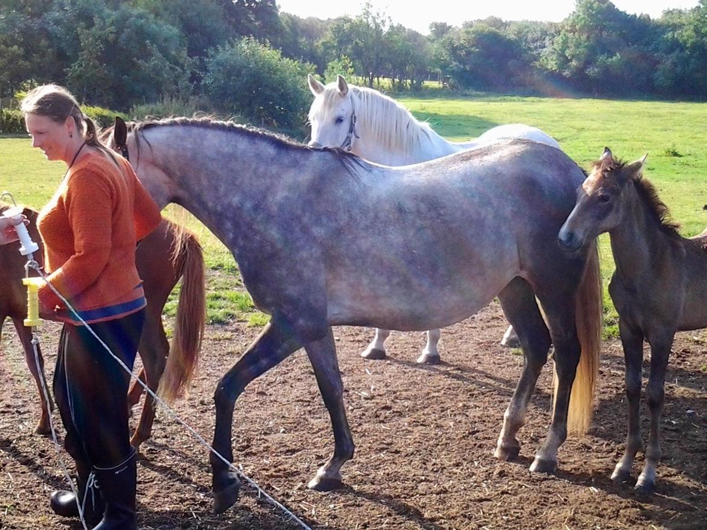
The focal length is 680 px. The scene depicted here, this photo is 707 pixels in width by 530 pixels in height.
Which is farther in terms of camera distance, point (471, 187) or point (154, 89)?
point (154, 89)

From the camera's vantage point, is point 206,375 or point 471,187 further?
point 206,375

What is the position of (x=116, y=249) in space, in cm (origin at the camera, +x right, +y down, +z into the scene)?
(-93, -6, 265)

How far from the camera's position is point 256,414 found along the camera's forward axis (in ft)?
15.1

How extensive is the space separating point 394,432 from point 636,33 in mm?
58959

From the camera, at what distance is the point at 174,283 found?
4168 millimetres

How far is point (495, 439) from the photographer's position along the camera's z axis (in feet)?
14.1

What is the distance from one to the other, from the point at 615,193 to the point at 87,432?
2.83m

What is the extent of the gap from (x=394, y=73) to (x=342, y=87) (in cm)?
4963

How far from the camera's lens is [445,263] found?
3639 mm

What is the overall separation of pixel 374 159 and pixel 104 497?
3.88m

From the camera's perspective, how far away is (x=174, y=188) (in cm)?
347

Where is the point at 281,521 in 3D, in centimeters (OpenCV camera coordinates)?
(-36, 127, 335)

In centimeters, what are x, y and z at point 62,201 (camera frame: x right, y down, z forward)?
(-110, -24, 255)

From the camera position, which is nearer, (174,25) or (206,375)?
(206,375)

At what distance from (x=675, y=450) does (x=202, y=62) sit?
3098 cm

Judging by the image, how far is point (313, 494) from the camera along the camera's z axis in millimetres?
3611

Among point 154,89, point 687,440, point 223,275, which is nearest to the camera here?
point 687,440

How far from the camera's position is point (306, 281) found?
135 inches

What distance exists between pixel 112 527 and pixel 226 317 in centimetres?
376

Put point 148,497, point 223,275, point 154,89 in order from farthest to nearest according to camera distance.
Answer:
point 154,89
point 223,275
point 148,497

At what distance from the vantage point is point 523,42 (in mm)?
59312

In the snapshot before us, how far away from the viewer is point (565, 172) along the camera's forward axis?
13.1 ft
